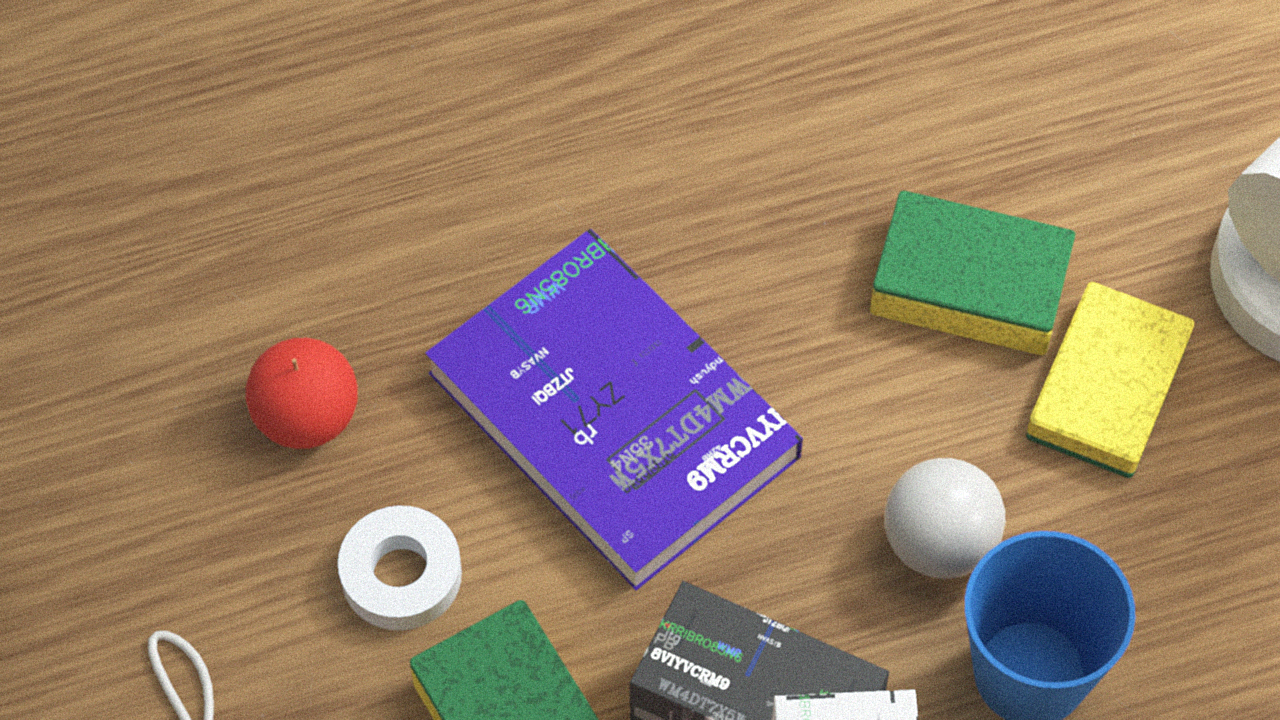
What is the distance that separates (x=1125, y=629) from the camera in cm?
156.2

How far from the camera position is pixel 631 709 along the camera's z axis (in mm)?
1597

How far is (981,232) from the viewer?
173.4 cm

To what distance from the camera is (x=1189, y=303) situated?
175.1 cm

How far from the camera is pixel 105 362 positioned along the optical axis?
1.736m

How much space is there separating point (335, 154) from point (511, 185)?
4.30 inches

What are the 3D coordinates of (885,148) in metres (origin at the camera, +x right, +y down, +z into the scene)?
(0.149, -0.128, 1.802)

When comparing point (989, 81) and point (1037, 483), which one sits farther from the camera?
point (989, 81)

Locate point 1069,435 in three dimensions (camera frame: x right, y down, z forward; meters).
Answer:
(0.243, 0.043, 1.684)

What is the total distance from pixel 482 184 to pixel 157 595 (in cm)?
32.1

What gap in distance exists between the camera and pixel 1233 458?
170.3 centimetres

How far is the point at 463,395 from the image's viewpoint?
1.706 metres

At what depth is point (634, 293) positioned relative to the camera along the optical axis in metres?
1.726

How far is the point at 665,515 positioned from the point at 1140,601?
0.270 metres

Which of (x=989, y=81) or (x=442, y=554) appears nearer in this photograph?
(x=442, y=554)

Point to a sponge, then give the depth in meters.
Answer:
(972,272), 1.722 meters

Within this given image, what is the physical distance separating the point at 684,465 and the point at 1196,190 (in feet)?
1.202

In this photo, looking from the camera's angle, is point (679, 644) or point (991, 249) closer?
point (679, 644)

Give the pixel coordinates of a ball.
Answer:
(944, 517)
